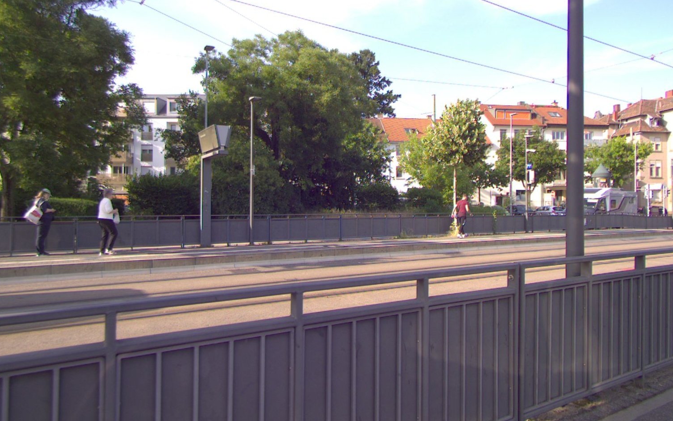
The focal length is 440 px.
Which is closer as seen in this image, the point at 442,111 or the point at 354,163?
the point at 442,111

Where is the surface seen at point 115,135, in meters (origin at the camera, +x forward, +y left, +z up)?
(38.69, 20.17, 6.51)

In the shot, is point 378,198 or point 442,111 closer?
point 442,111

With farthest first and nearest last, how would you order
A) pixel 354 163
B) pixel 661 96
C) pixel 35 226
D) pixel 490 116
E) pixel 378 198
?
pixel 661 96 > pixel 490 116 > pixel 354 163 > pixel 378 198 > pixel 35 226

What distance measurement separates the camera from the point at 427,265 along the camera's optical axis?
10.9 metres

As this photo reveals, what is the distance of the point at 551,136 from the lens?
56.1 m

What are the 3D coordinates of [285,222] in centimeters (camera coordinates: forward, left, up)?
(1490, 177, -38)

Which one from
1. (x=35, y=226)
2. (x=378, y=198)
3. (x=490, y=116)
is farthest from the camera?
(x=490, y=116)

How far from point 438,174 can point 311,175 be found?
10901mm

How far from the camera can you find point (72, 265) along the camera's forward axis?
9.03 metres

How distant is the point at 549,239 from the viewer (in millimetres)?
18311

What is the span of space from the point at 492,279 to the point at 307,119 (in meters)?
18.5

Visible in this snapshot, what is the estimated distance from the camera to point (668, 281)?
3653 millimetres

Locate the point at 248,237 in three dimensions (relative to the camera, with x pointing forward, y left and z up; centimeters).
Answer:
(1410, 284, -85)

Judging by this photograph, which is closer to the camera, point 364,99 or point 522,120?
point 364,99

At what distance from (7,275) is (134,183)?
13775 mm

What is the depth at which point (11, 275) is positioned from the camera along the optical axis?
8.35 m

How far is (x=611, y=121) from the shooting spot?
7471 cm

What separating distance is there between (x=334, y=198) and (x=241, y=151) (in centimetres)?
1113

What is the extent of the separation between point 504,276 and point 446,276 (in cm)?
123

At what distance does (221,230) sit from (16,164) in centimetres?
899

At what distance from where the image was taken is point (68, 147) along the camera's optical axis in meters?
21.1

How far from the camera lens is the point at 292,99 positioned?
74.1 feet
